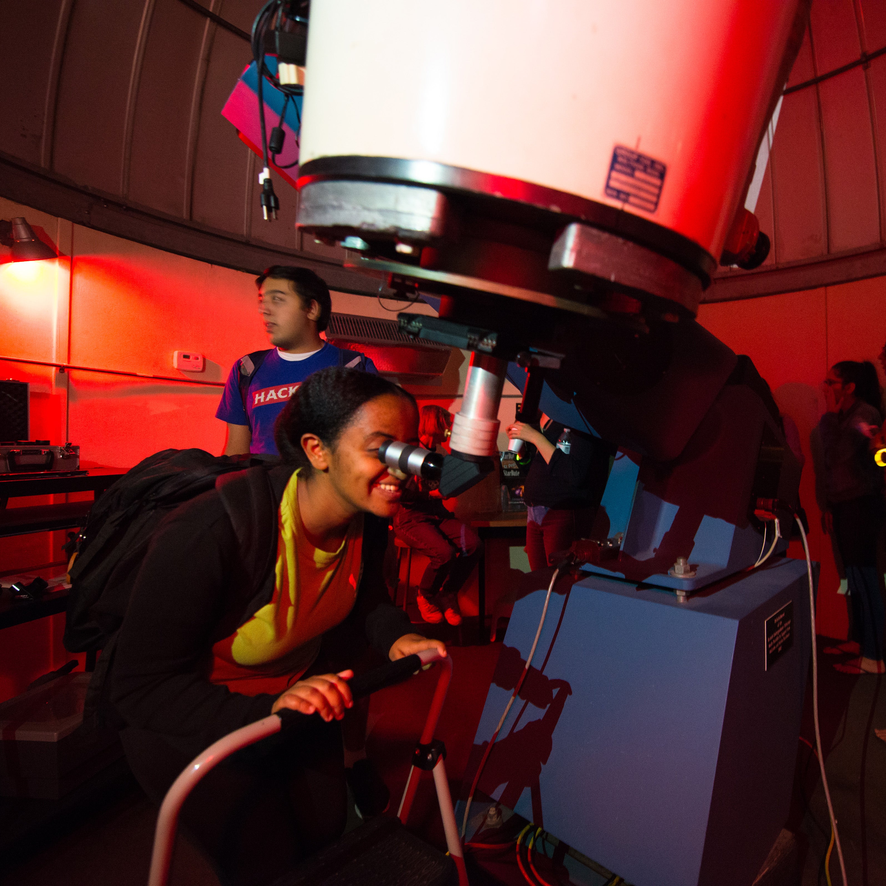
In this image, the depth of the black backpack located at (132, 537) is roughly 4.4ft.
Along the camera's viewing axis, the woman's black jacket is 4.1ft out.
Looking through the camera, the person in gray top located at (855, 504) is about 10.0ft away.
